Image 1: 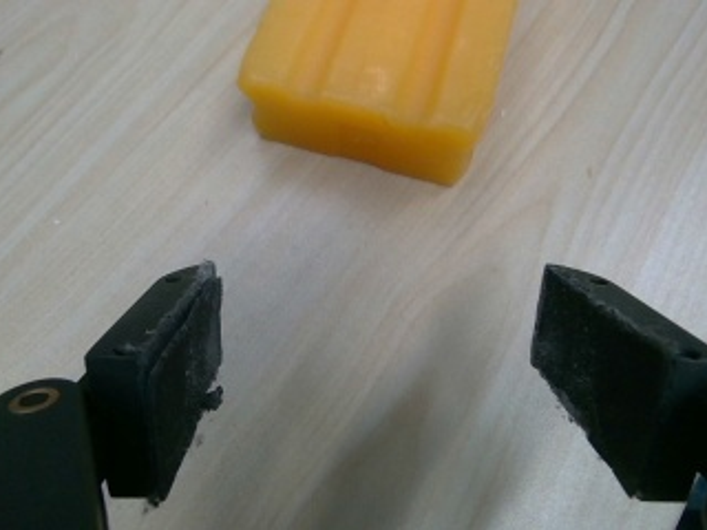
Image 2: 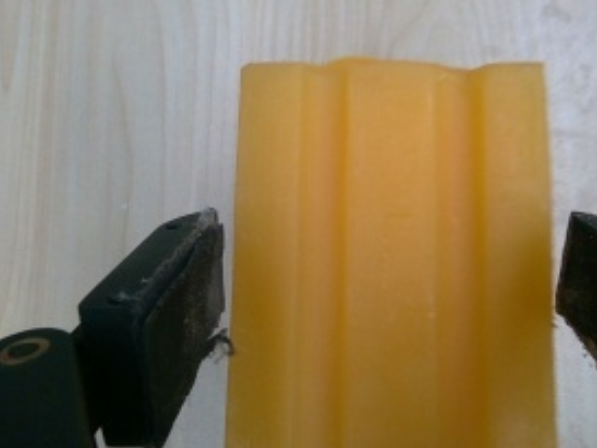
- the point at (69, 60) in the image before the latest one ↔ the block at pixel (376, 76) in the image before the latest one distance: 12 cm
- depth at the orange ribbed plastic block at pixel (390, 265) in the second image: 10 cm
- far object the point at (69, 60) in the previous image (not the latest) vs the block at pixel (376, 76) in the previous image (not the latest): the point at (69, 60) in the previous image (not the latest)
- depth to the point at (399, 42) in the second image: 20 cm
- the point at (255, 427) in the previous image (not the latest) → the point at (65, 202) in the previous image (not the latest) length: 10 cm
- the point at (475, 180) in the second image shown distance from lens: 10 cm
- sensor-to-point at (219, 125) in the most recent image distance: 20 cm
